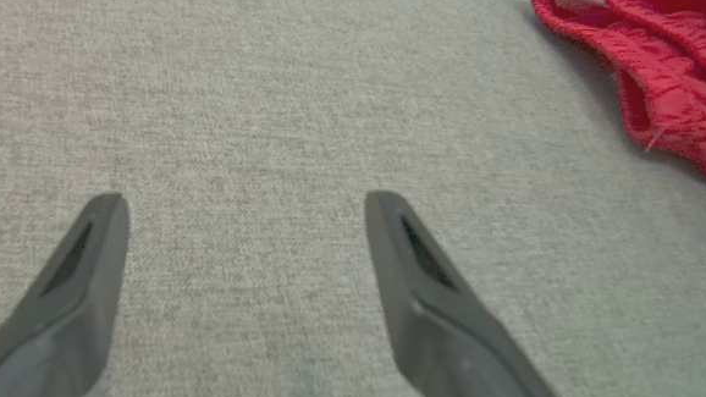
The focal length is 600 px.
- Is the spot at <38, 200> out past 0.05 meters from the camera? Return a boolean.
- true
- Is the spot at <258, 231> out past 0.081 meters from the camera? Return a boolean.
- true
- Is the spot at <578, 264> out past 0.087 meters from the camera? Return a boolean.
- true
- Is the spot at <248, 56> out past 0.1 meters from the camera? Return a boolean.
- true
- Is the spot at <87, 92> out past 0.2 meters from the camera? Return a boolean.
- false
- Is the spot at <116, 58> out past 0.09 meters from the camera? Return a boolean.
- true
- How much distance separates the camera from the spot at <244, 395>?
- 0.119 meters
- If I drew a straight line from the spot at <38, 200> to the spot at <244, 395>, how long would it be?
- 0.059 meters
